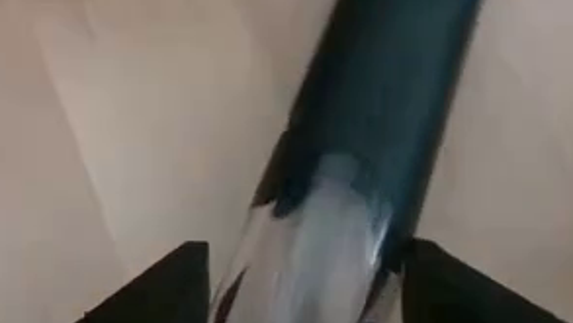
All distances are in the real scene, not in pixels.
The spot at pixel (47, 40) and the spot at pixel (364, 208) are 65 mm apart.
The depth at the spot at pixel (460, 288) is 85 mm.
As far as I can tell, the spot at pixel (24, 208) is 107 mm from the camera.
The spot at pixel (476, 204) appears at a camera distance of 110 mm.
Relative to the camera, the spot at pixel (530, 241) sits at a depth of 108 mm.
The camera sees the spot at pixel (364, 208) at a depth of 100 mm.
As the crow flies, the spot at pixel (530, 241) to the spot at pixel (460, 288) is 30 mm.
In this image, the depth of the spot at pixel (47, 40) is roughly 114 mm.
